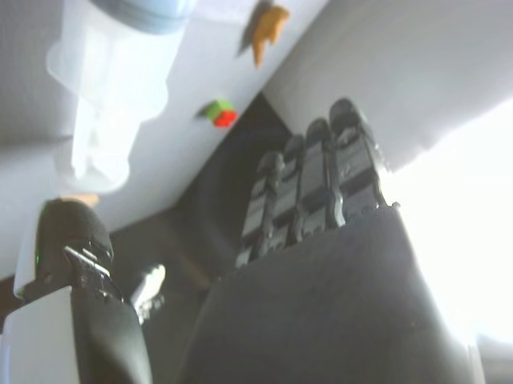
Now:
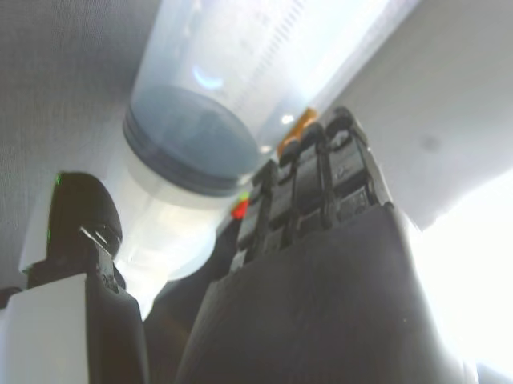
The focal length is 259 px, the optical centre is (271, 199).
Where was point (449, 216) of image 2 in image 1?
[426, 150]
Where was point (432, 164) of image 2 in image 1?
[416, 93]
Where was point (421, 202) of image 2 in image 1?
[401, 134]
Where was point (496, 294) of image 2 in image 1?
[461, 231]
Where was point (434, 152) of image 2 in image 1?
[420, 80]
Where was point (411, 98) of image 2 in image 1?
[403, 17]
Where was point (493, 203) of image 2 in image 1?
[471, 139]
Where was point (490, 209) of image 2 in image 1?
[467, 145]
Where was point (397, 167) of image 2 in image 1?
[382, 95]
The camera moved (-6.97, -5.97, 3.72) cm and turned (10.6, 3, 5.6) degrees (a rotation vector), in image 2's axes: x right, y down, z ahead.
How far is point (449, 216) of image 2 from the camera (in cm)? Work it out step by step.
In image 1: (426, 150)
Lens distortion: small
Corrected for the turn = (426, 150) rotated by (-10.6, -3, -5.6) degrees = (402, 186)
Disparity in x = 402 − 449 = -47 px
Pixels from centre = 402 − 271 = 131 px
Depth = (focal length × move right − pixels from centre × move ahead) ÷ disparity = (259 × (-6.97) − 131 × 3.72) ÷ (-47) = (-1805.23 − 487.32) ÷ (-47) = -2292.55 ÷ (-47) = 48.8 cm
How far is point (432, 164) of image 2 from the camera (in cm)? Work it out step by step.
In image 1: (416, 93)
Lens distortion: small
Corrected for the turn = (416, 93) rotated by (-10.6, -3, -5.6) degrees = (383, 136)
Disparity in x = 383 − 432 = -49 px
Pixels from centre = 383 − 271 = 112 px
Depth = (focal length × move right − pixels from centre × move ahead) ÷ disparity = (259 × (-6.97) − 112 × 3.72) ÷ (-49) = (-1805.23 − 416.64) ÷ (-49) = -2221.87 ÷ (-49) = 45.3 cm
